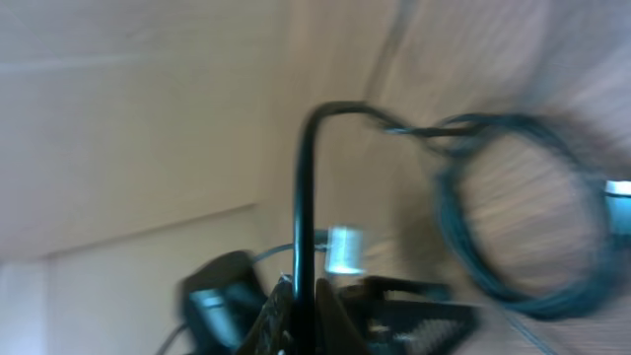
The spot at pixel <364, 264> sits 0.456 meters from the camera.
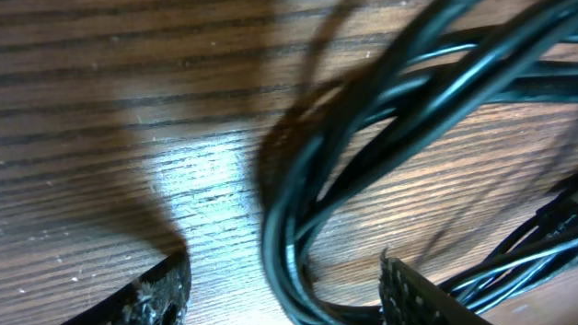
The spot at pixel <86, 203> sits 0.076 meters from the camera.
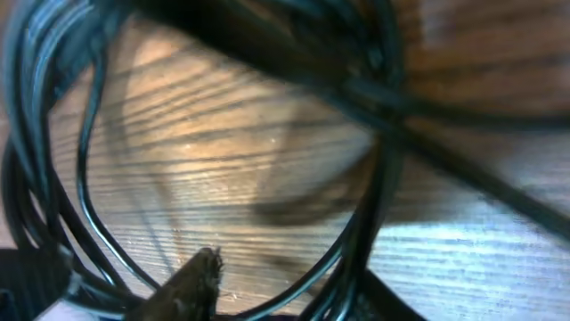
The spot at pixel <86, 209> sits 0.182 meters from the camera.
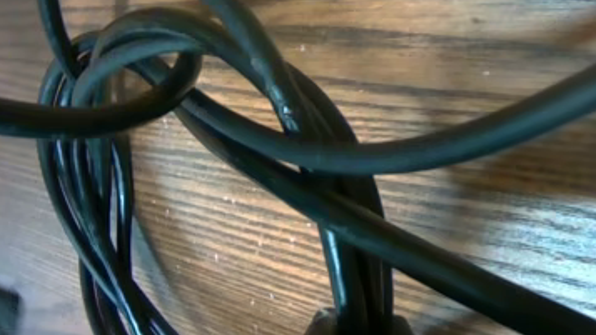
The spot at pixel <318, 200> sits 0.091 meters from the camera.
